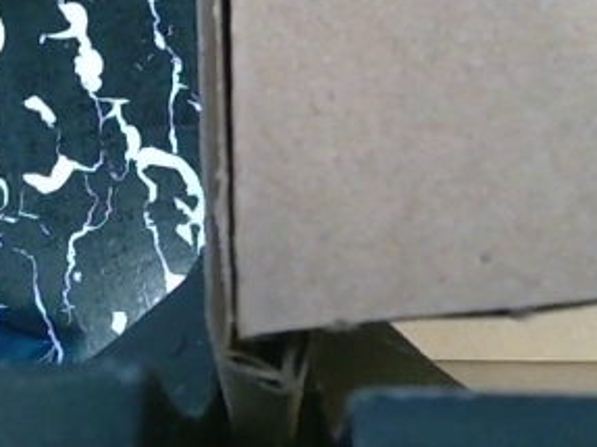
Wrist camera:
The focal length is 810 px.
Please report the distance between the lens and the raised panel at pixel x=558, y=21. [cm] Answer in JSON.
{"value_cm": 7}

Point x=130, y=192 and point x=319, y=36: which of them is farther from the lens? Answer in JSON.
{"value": "point x=130, y=192"}

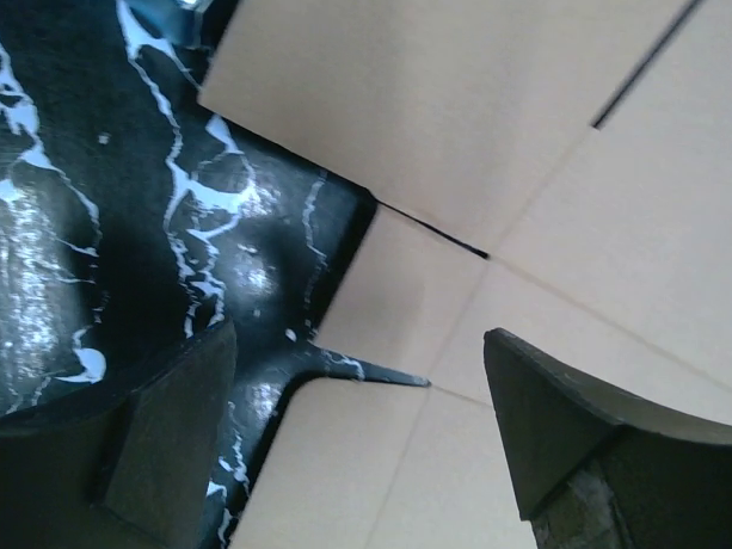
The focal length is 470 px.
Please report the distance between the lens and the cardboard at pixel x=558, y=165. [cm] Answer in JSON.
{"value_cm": 20}

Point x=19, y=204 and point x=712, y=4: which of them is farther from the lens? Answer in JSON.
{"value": "point x=712, y=4"}

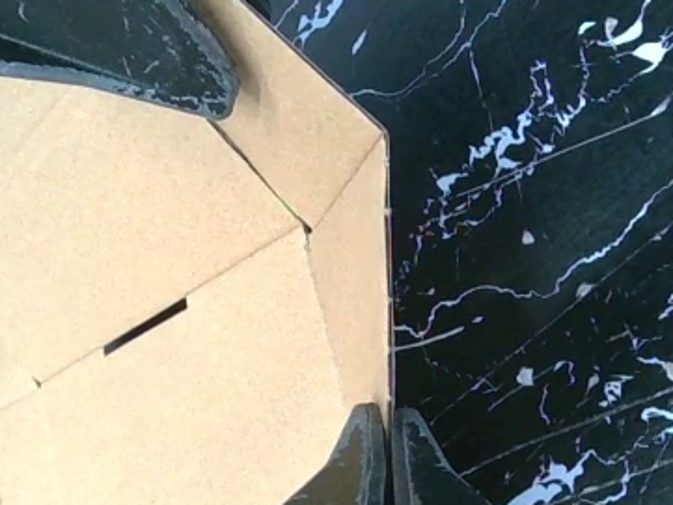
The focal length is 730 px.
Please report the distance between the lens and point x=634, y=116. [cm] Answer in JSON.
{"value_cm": 24}

